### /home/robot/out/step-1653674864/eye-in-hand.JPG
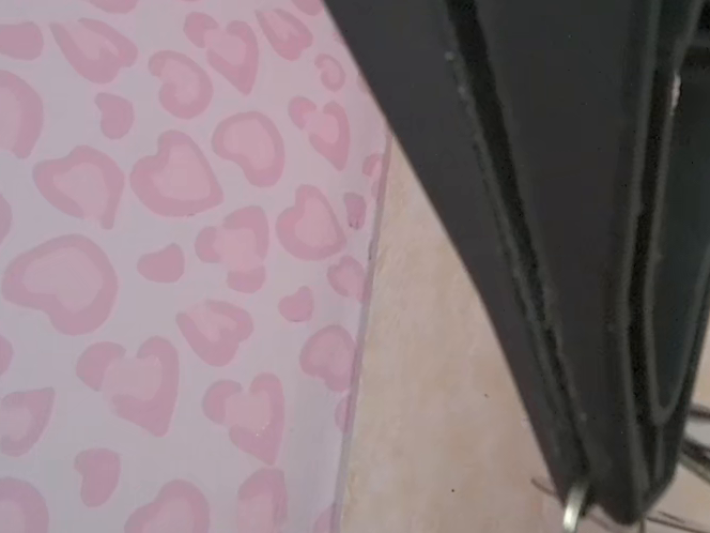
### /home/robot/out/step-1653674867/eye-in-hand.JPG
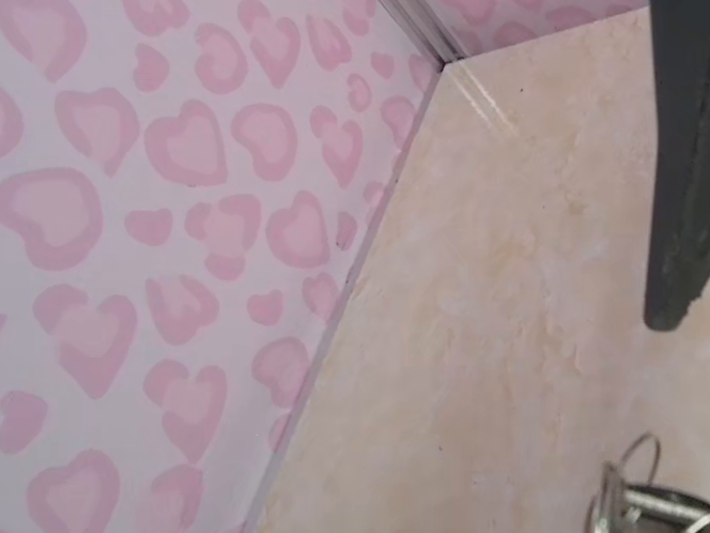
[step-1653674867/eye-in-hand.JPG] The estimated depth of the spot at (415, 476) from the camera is 57.1 centimeters.
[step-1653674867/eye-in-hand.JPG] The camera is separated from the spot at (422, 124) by 84.3 centimeters.
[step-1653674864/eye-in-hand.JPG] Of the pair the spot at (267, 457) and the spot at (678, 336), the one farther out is the spot at (267, 457).
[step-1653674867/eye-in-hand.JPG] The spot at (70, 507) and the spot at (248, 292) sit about 19.7 centimeters from each other.
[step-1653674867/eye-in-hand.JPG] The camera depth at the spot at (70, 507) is 62.1 centimeters.
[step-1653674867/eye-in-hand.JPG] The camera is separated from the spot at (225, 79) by 72.3 centimeters.
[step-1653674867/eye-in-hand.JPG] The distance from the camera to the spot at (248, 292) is 72.2 centimeters.
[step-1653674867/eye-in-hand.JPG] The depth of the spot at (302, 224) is 76.7 centimeters.
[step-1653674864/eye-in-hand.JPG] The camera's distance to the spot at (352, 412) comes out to 72.5 centimeters.
